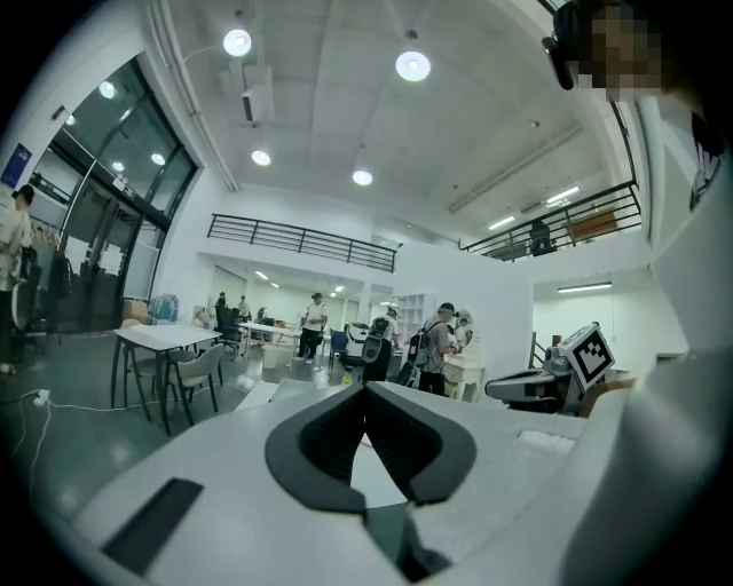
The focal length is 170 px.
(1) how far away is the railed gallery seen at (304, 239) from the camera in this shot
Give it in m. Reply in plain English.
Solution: 5.12 m from the camera.
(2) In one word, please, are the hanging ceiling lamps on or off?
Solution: On
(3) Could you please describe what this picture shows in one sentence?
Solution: A fisheye view past a dark gripper shows a bright, high-ceilinged white room with tables, chairs, several people and railed upper levels.
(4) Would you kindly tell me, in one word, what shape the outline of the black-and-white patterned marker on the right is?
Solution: Square
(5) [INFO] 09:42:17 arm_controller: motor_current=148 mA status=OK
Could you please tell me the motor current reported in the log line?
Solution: 148 mA
